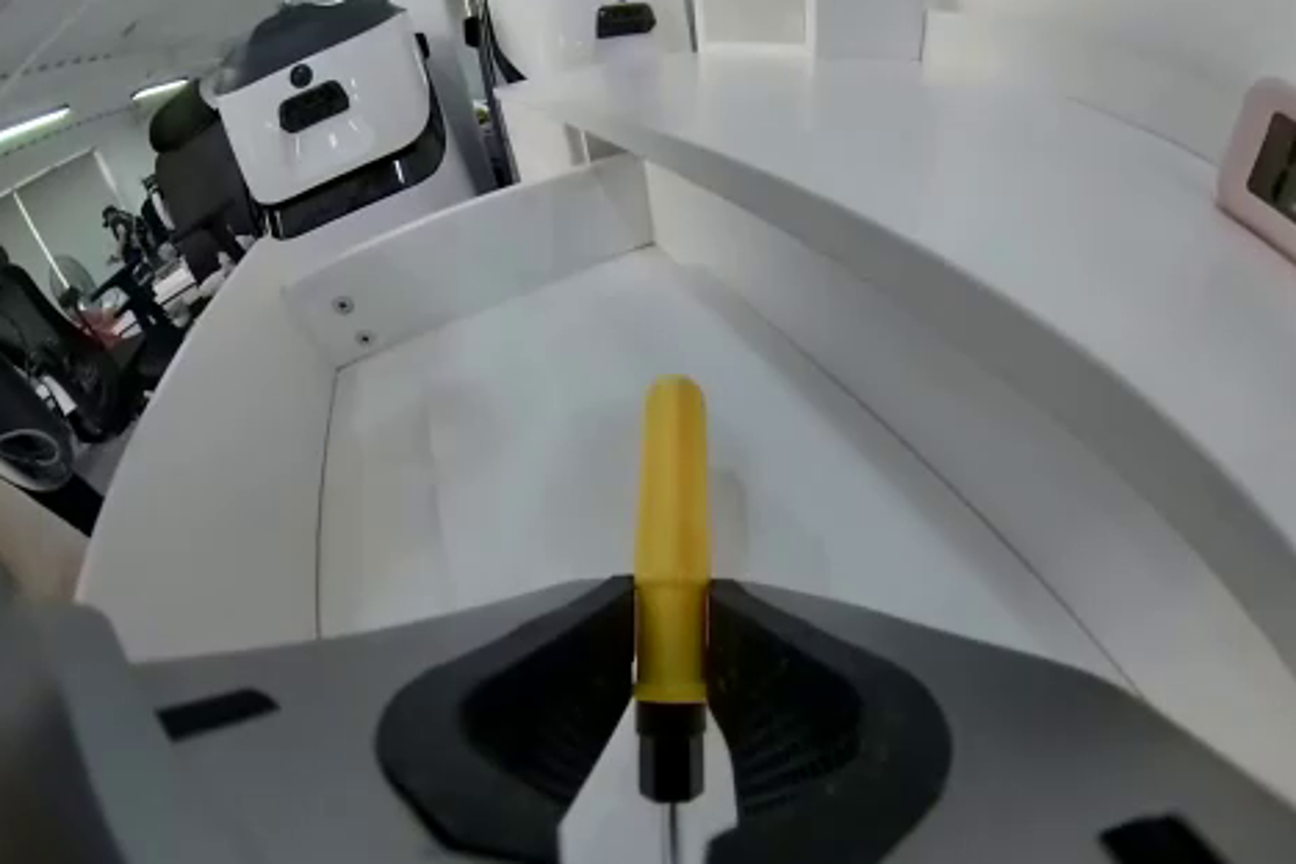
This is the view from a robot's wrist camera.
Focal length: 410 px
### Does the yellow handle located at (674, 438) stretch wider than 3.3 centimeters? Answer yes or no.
No.

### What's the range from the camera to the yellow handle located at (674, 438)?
Around 0.126 meters.

